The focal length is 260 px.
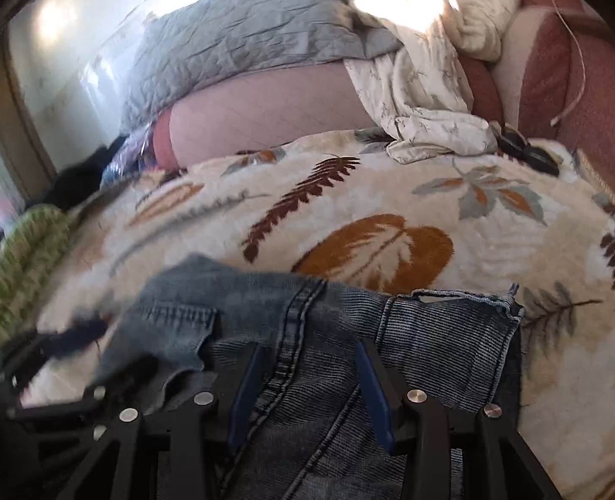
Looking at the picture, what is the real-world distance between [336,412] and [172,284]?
0.132 meters

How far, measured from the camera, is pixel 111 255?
350mm

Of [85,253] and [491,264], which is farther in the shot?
[85,253]

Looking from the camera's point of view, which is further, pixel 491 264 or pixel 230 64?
pixel 230 64

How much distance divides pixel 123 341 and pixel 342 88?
48.9 centimetres

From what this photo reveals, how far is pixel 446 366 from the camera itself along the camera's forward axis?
0.315ft

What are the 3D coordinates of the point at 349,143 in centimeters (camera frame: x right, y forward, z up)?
(7.0, 41.8, 18.3)

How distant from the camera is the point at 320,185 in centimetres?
32.4

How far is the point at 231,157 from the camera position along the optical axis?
1.644ft

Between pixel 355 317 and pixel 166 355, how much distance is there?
109 mm

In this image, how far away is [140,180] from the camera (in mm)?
527

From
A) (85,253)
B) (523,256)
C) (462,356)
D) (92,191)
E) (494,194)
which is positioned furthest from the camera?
(92,191)

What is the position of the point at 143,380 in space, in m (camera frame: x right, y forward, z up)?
(-0.096, 0.117, -0.073)

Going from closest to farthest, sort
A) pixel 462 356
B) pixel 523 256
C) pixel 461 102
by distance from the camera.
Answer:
pixel 462 356 → pixel 523 256 → pixel 461 102

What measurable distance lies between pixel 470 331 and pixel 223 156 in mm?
543

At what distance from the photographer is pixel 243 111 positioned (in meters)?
0.467

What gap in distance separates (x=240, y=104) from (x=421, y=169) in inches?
14.61

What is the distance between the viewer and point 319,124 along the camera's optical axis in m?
0.451

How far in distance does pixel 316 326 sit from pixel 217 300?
0.060 m

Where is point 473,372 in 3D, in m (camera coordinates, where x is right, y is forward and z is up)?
(0.074, 0.089, -0.051)

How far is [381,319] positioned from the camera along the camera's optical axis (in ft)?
0.384

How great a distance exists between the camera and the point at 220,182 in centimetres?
42.3

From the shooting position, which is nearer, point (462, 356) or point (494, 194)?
point (462, 356)
